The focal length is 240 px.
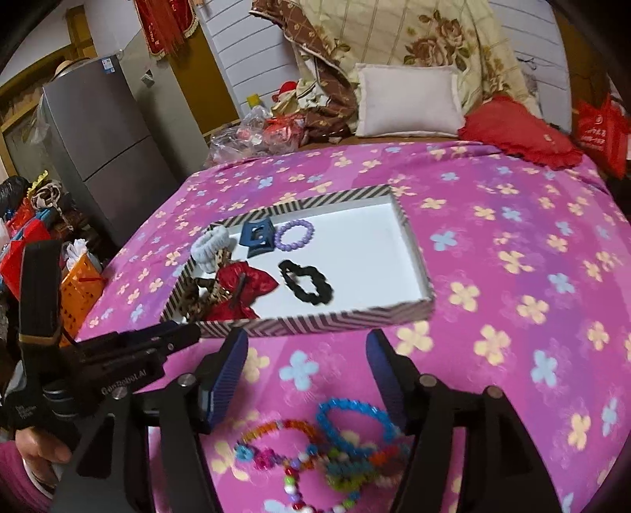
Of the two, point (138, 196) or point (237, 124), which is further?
point (138, 196)

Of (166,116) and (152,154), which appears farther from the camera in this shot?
(166,116)

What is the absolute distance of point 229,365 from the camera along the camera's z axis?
0.289 feet

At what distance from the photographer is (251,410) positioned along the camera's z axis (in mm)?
204

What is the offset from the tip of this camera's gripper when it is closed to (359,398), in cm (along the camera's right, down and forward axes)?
(4.7, 7.6, 5.7)

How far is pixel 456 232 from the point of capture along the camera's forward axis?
0.284m

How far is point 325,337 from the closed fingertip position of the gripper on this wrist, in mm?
119

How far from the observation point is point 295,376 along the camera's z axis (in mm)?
220

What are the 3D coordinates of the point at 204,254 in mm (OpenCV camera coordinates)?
(-154, -25, 349)

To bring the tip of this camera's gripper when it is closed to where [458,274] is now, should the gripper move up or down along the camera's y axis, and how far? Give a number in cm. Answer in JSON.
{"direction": "up", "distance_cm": 3.2}

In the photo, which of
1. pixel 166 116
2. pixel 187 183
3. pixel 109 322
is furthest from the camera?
pixel 166 116

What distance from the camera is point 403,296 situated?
0.802ft

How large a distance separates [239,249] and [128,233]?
1.169 m

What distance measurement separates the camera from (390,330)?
224 millimetres

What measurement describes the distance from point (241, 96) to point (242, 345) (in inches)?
54.73

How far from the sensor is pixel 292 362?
0.232 meters

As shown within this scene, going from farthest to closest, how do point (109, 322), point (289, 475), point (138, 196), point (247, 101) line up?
point (138, 196) → point (247, 101) → point (109, 322) → point (289, 475)

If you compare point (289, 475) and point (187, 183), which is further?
point (187, 183)

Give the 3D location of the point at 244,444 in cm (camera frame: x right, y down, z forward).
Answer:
(-5.5, 15.9, 17.4)

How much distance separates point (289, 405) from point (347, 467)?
0.280 ft

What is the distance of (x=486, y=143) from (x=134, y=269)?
97.6cm

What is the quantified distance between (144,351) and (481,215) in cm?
42.9

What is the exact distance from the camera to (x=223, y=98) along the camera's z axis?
3.467 ft

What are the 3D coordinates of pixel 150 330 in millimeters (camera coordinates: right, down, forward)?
(-142, 55, 185)

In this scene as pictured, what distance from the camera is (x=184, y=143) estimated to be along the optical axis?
1427 mm

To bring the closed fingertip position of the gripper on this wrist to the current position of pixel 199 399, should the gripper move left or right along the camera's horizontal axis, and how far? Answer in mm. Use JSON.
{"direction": "left", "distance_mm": 36}

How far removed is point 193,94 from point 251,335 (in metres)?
1.519
